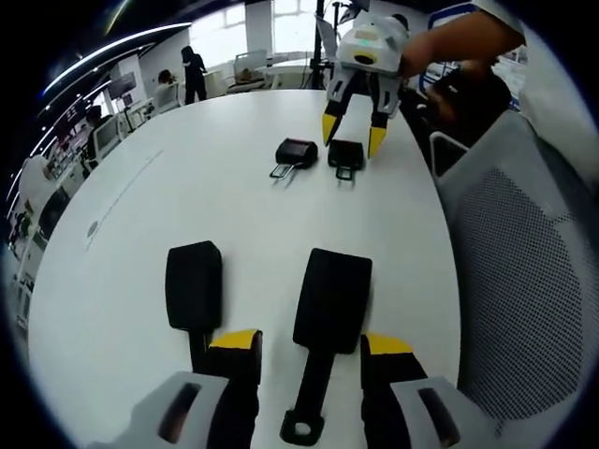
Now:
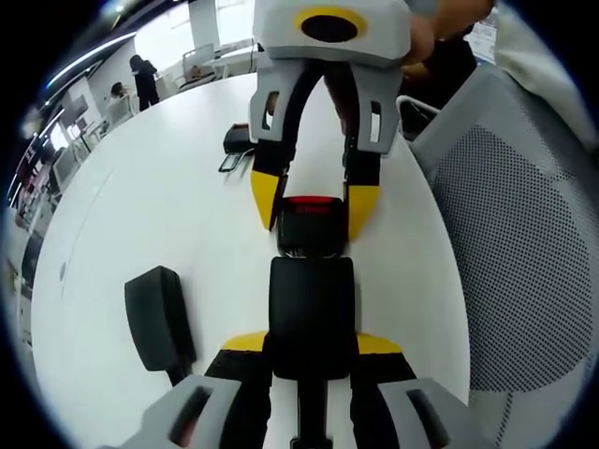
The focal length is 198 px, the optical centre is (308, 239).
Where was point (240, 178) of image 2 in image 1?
[287, 185]
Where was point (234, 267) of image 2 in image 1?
[273, 257]
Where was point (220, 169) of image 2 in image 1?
[270, 175]
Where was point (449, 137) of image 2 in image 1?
[471, 176]
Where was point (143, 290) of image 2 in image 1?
[188, 257]
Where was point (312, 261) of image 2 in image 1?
[343, 258]
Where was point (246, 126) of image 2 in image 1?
[297, 141]
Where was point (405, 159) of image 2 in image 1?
[430, 192]
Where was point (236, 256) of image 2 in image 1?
[276, 248]
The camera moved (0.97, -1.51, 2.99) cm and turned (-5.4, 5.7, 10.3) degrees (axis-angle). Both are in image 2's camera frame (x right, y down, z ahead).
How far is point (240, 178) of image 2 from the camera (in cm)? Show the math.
In image 1: (287, 185)
Lens distortion: too large to triangulate
Depth by eye ≈ 19.0 cm
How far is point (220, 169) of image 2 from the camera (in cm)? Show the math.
In image 1: (270, 175)
Lens distortion: too large to triangulate
Depth by eye ≈ 19.0 cm
